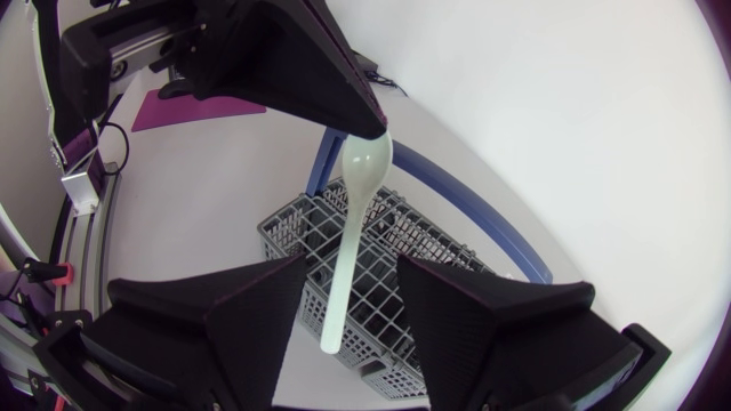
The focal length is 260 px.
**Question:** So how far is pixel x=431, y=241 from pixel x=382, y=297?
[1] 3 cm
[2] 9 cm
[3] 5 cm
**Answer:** [2] 9 cm

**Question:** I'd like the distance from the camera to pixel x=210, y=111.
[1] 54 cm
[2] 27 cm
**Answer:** [1] 54 cm

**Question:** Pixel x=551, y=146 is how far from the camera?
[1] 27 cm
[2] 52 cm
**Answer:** [2] 52 cm

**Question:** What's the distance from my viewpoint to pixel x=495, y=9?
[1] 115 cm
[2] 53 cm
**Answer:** [2] 53 cm

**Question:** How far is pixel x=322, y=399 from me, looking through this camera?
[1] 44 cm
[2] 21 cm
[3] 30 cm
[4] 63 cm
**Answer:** [2] 21 cm

